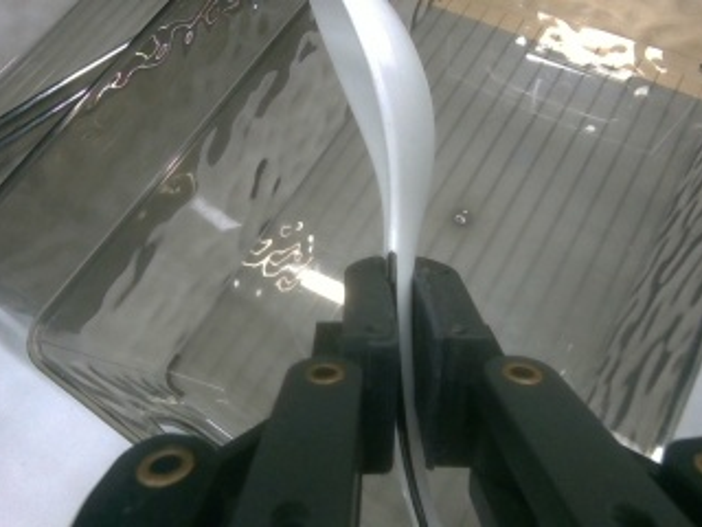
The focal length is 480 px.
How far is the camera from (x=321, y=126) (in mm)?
219

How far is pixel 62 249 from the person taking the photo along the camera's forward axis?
183mm

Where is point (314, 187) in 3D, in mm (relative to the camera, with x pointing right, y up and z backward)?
(-17, 36, -226)

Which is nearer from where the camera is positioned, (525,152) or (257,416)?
(257,416)

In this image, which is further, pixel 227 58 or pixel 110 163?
pixel 227 58

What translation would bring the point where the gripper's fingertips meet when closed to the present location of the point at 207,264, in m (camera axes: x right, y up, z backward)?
(-0.067, 0.006, -0.080)

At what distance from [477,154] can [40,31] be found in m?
0.267

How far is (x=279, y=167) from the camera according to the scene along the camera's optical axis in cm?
20.5

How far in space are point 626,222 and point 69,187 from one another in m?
0.223

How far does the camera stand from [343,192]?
22.3 cm

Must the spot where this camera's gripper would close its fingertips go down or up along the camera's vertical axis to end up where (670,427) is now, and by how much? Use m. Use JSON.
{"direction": "down", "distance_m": 0.028}

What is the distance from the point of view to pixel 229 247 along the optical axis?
7.88 inches

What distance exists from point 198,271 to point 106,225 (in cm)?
4.5

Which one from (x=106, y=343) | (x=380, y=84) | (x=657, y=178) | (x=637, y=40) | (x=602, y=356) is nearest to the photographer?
(x=380, y=84)

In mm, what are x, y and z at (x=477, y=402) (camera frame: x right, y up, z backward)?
(19, -21, -72)

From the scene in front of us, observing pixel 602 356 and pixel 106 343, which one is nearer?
pixel 106 343

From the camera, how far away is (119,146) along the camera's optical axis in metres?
0.183

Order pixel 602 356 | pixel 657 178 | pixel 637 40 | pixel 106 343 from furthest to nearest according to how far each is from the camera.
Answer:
pixel 637 40, pixel 657 178, pixel 602 356, pixel 106 343

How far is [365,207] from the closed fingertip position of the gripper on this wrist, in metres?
0.112

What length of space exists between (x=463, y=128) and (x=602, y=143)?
0.063 meters

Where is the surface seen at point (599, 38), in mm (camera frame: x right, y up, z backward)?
(126, 114, -238)

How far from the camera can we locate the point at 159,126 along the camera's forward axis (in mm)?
196

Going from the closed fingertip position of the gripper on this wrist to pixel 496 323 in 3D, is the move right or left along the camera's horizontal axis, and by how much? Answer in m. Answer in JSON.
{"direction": "right", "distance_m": 0.050}

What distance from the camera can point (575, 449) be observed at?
0.054 meters

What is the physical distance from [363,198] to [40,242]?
0.425 feet

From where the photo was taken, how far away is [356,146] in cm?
23.1

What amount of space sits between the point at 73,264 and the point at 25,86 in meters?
0.150
